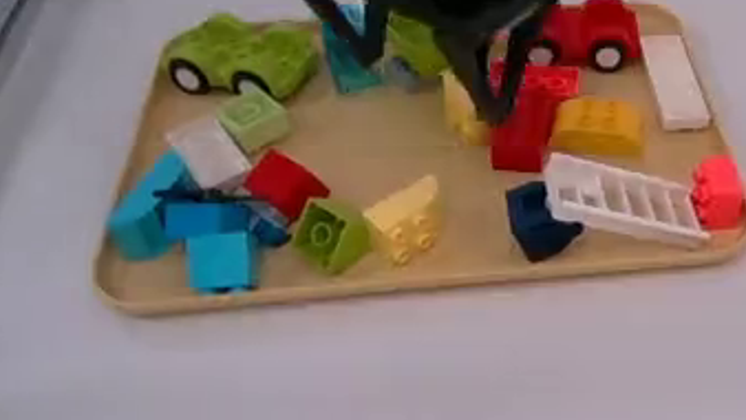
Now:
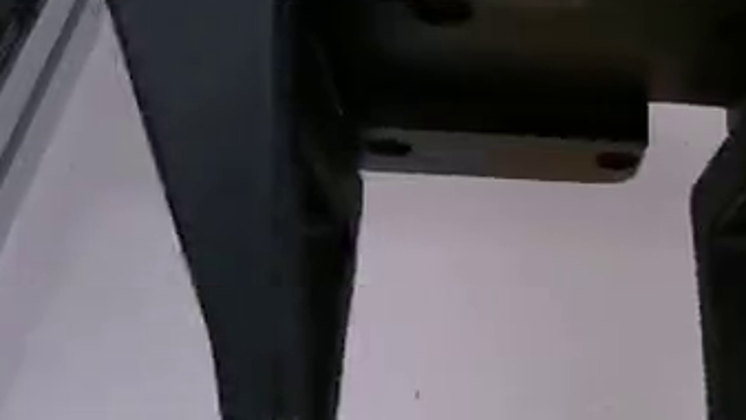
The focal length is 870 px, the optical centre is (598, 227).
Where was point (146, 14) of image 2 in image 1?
moved
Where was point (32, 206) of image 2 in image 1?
out of view
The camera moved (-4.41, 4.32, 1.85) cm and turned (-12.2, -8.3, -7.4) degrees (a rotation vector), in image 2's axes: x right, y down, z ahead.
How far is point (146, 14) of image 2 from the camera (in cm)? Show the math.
Same point in image 1: it moved, so can't triangulate
Depth ≈ 9.7 cm
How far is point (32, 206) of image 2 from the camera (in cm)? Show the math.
Same point in image 1: out of view, so can't triangulate
Depth ≈ 40.9 cm
